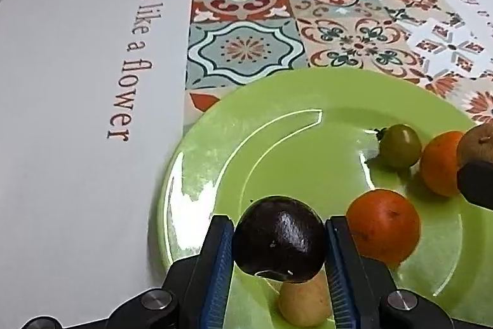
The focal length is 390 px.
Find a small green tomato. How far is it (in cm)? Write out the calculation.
Position in the image: (399, 144)
Edges: (398, 170), (403, 124)
Apparent size = √((403 - 398)² + (170 - 124)²) = 46 px
Real size ≈ 2.9 cm
Depth = focal length × real size / apparent size = 390 × 2.9 / 46 = 24.6 cm
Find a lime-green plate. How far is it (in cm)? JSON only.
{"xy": [220, 153], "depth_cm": 23.1}
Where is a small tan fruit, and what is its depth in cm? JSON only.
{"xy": [305, 303], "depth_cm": 16.3}
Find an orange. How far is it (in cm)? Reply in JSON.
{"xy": [384, 226], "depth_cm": 18.0}
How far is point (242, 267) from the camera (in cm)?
11.4
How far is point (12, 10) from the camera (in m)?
0.376
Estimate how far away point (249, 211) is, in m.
0.117
